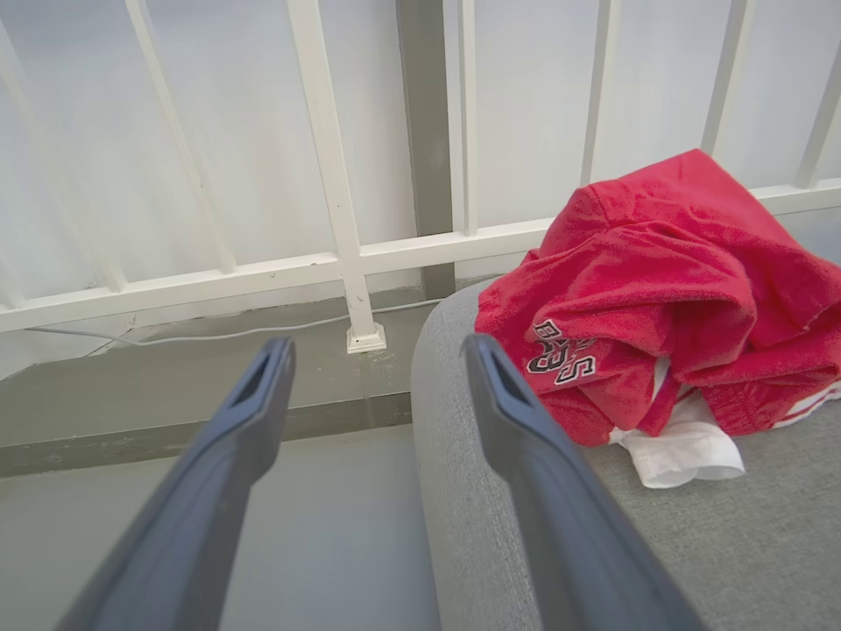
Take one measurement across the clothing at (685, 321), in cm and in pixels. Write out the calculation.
Actual size ≈ 14.9 cm
Edges: (564, 209), (790, 419)
Size in pixels = √((790 − 564)² + (419 − 209)²) = 309 px
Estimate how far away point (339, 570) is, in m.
0.546
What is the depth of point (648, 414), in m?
0.220
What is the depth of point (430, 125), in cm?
79.1
